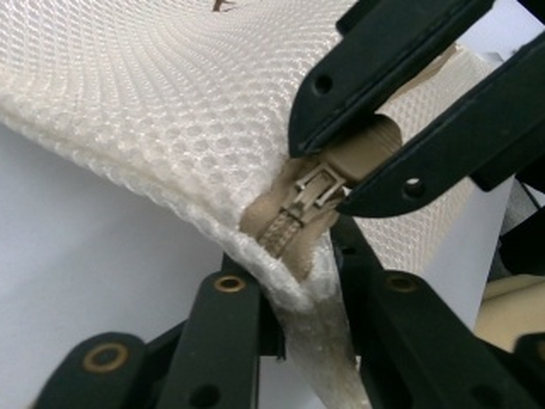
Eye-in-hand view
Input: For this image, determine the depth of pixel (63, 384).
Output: 4.3 centimeters
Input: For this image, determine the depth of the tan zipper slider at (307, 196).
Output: 6.4 centimeters
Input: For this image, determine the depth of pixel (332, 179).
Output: 6.3 centimeters
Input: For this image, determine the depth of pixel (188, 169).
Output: 7.1 centimeters
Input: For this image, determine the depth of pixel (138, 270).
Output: 10.8 centimeters
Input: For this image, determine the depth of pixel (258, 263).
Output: 6.5 centimeters
